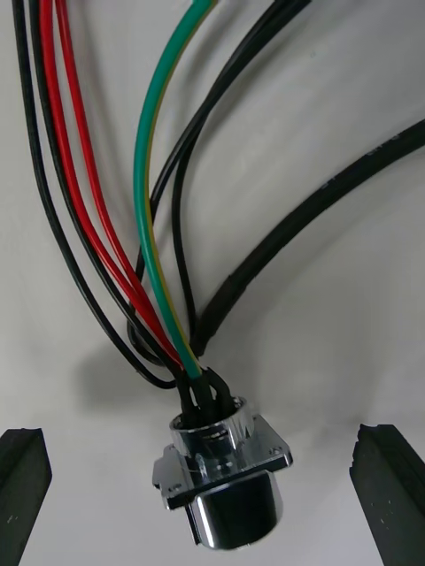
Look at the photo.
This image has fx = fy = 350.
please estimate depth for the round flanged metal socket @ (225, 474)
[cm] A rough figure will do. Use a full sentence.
Measured from the camera, the round flanged metal socket @ (225, 474) is 8 cm away.
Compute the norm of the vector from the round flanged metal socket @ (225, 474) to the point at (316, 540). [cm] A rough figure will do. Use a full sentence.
Between the round flanged metal socket @ (225, 474) and the point at (316, 540), the distance is 7 cm.
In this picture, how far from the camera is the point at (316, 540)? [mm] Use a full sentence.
The distance from the camera to the point at (316, 540) is 117 mm.
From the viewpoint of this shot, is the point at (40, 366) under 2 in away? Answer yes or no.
No.
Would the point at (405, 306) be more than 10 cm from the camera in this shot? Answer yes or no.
No.
